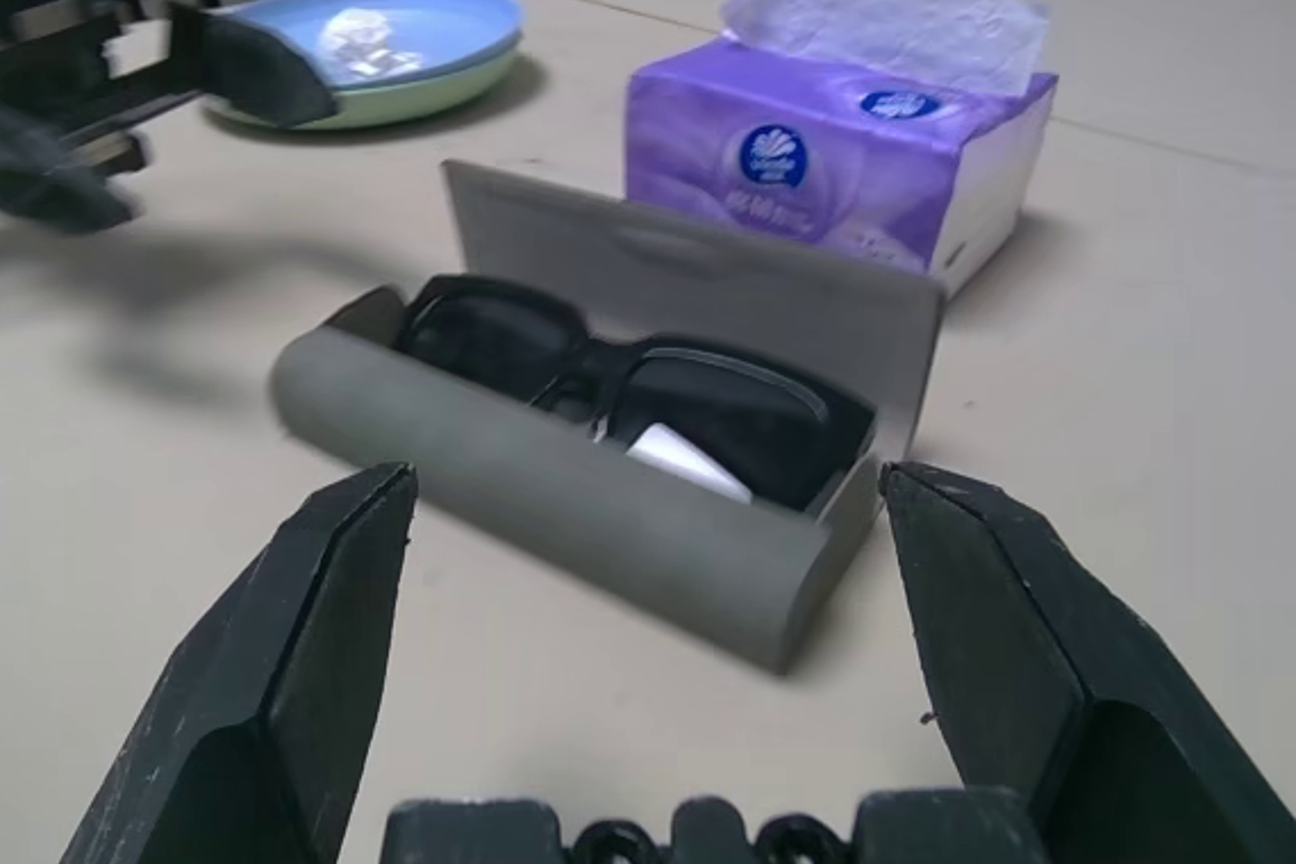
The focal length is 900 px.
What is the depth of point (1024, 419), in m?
0.250
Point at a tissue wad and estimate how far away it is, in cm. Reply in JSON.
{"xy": [869, 164], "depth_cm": 27.1}
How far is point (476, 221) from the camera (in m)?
0.280
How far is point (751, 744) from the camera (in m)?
0.170
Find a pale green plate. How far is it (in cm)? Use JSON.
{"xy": [369, 108], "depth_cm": 43.7}
